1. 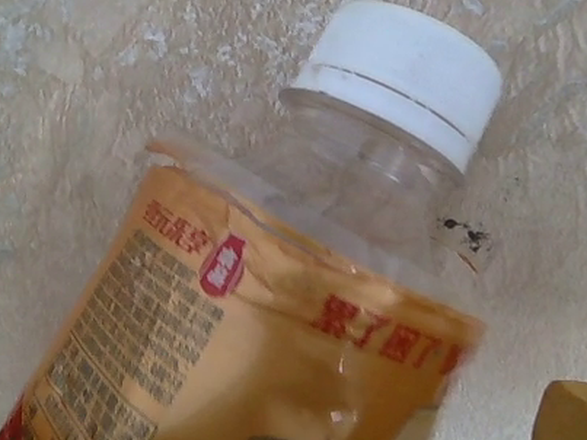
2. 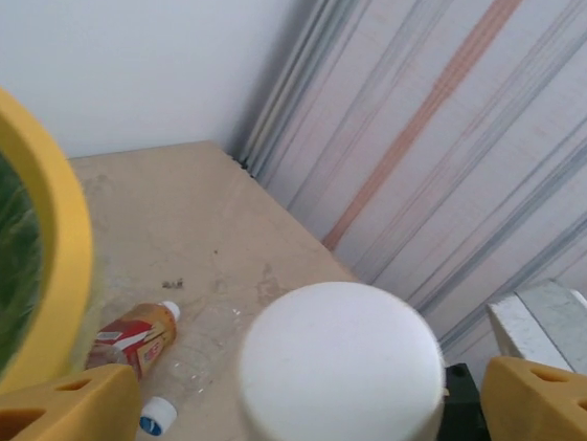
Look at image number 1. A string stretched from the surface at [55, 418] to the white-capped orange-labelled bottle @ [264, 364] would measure 1.2 in.
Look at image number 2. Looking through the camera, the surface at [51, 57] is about 20.4 in away.
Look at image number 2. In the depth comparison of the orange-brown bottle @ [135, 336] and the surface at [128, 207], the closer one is the orange-brown bottle @ [135, 336].
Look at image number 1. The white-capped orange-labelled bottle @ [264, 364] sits 2.7 in from the camera.
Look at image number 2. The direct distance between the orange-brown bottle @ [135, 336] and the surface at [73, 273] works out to 10.9 in.
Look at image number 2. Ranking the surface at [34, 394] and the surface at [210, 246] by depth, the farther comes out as the surface at [210, 246].
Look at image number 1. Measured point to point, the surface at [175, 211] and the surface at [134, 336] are 0.7 in apart.
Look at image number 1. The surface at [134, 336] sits 2.9 in from the camera.
